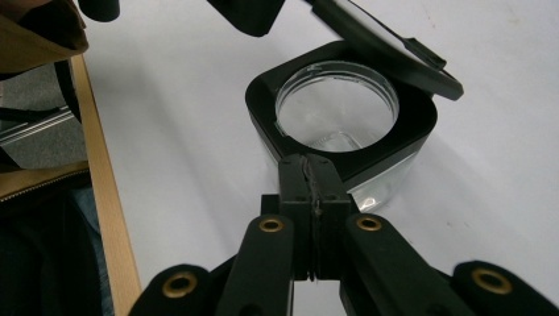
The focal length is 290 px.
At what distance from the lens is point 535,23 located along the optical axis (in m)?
0.260

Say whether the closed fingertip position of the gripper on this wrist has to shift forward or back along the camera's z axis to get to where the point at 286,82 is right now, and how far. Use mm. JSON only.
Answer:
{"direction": "forward", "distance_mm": 35}

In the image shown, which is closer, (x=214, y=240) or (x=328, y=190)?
(x=328, y=190)

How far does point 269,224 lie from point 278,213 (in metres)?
0.011

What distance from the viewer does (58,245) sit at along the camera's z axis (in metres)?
0.228

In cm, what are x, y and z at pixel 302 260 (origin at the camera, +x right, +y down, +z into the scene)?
(0.7, 2.9, 8.1)

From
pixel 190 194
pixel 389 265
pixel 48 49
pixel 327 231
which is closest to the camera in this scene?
pixel 389 265

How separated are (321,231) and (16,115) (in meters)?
1.483

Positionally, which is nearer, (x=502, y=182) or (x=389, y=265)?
(x=389, y=265)

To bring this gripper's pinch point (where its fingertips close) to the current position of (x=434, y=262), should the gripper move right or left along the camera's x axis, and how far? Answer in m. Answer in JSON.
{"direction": "right", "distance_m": 0.084}

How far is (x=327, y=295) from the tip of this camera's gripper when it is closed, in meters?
0.092

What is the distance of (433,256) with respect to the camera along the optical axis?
0.560 feet

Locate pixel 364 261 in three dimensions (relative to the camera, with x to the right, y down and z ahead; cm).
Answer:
(1.8, 2.2, 6.1)

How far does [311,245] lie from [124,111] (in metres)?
0.242

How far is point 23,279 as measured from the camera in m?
0.210

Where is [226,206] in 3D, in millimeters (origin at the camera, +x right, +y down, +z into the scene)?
(-37, 33, 202)

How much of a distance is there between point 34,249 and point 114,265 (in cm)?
8.8

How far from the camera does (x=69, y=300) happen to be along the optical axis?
0.210 meters

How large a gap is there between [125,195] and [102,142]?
2.48 inches

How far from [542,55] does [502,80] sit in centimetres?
4.6

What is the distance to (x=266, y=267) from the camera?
5.8 cm

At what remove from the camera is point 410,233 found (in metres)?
0.179

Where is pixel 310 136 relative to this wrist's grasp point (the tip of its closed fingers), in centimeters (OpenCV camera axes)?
(1.6, -2.6, 11.1)

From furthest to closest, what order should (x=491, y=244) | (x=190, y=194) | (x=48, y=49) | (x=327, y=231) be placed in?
(x=48, y=49) > (x=190, y=194) > (x=491, y=244) > (x=327, y=231)

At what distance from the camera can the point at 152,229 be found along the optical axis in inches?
7.82

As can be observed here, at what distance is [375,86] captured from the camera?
157 mm

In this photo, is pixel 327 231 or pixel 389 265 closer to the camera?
pixel 389 265
